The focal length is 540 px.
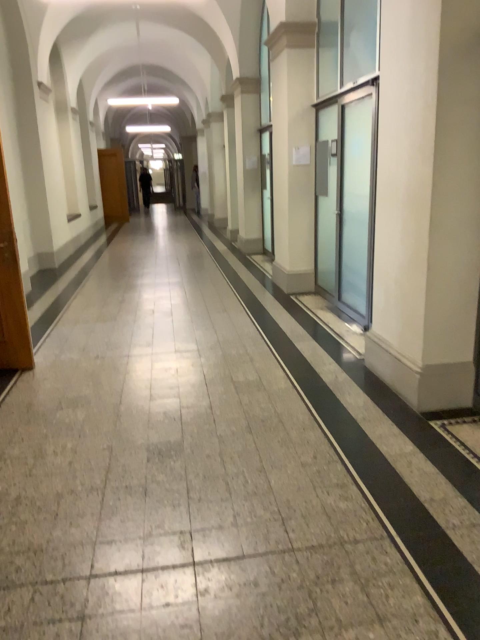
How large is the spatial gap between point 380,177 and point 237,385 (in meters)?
1.71

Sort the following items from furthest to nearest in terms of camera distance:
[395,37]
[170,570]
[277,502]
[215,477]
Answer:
[395,37] > [215,477] > [277,502] > [170,570]

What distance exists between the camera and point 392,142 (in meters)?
3.26

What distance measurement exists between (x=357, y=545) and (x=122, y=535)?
0.98 meters

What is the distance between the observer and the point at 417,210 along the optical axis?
10.6ft

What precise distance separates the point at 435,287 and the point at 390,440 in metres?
0.93

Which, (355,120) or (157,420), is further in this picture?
(355,120)

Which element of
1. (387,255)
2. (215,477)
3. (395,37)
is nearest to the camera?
(215,477)

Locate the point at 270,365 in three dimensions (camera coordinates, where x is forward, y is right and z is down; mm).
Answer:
(4219, 228, 369)

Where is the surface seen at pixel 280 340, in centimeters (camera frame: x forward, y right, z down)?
(481, 35, 20)

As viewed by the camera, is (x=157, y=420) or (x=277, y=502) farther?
(x=157, y=420)

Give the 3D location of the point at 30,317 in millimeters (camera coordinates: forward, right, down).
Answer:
(4887, -1923, -6)

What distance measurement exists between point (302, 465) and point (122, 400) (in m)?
1.45

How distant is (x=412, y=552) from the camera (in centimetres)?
212

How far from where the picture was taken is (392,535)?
2.22m

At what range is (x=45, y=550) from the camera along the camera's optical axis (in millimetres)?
2227

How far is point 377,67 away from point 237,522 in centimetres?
289

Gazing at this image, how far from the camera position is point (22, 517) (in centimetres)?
245

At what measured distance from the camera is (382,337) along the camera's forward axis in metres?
3.85

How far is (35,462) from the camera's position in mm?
2906

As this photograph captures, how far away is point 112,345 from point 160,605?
3.05 metres

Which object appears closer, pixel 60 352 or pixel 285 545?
pixel 285 545

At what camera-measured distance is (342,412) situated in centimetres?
338
